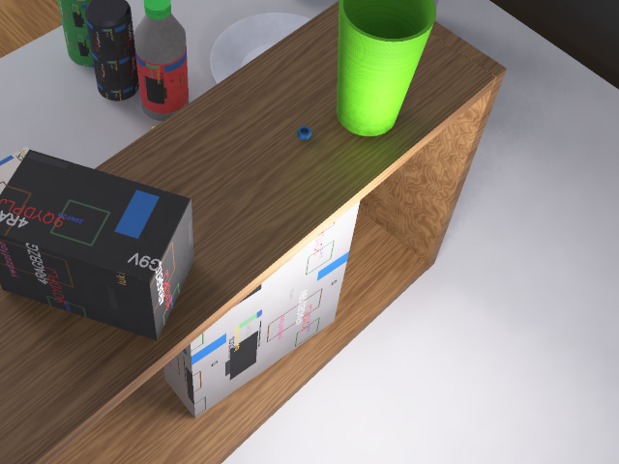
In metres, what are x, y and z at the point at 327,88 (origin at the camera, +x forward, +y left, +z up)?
(0.741, -0.015, 0.119)

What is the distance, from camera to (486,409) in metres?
0.935

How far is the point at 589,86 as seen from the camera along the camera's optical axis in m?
1.209

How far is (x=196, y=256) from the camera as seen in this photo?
25.19 inches

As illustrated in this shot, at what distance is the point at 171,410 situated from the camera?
890 millimetres

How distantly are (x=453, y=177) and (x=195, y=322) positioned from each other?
37.1 centimetres

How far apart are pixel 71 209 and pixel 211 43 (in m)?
0.683

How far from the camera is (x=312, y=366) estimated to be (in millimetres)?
929

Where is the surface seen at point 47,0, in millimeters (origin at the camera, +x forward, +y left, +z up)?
(2108, 623, 551)

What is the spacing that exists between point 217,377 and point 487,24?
68.5 centimetres

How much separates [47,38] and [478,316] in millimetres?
668

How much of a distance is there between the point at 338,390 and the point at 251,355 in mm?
118

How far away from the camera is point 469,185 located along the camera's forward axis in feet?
3.606

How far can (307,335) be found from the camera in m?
0.935

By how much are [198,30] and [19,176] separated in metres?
0.683

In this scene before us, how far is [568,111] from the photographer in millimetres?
1180

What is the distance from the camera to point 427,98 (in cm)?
74.4

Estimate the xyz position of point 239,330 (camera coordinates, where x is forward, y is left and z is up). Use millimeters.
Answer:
(801, 63, -88)
